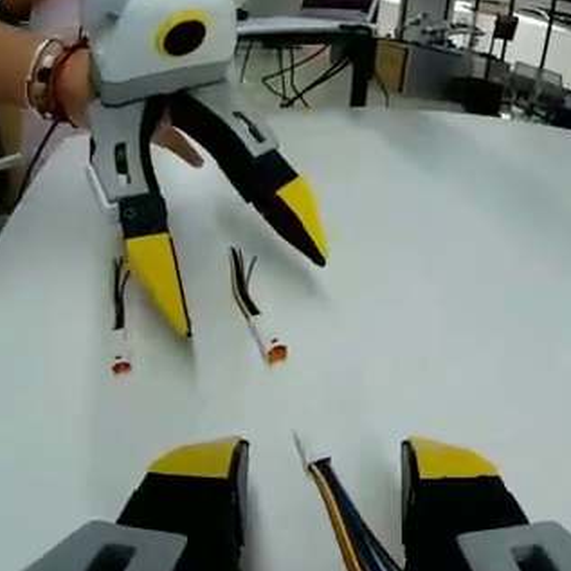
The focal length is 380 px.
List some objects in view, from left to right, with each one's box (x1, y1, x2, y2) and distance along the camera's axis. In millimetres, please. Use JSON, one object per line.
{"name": "multicolored wire bundle", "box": [112, 258, 131, 375], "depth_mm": 168}
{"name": "small white wire connector", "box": [112, 328, 133, 375], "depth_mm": 178}
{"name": "small white wire connector", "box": [231, 247, 288, 366], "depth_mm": 185}
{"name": "gray mesh chair", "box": [508, 61, 539, 104], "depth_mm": 4233}

